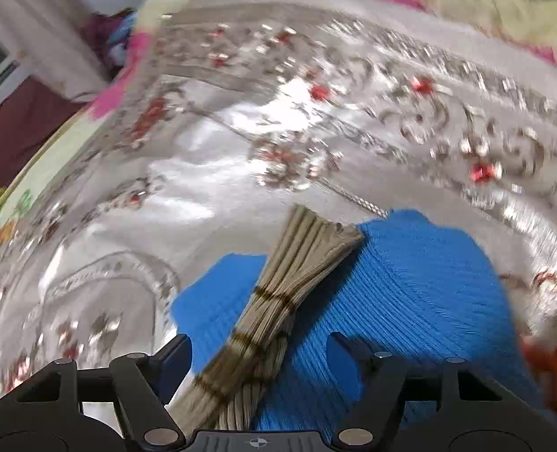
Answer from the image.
A string stretched from the blue knit garment at pixel 427,291 to pixel 222,381 would measure 11.4cm.
Comparing the blue knit garment at pixel 427,291 with pixel 502,186, the nearer to the camera is the blue knit garment at pixel 427,291.
The z-distance from the camera to pixel 426,298 is 15.7cm.
Of pixel 354,417 and pixel 286,346, the lower depth value goes to pixel 354,417.
Of pixel 120,157 and pixel 222,381, the one with the larger depth is pixel 120,157.
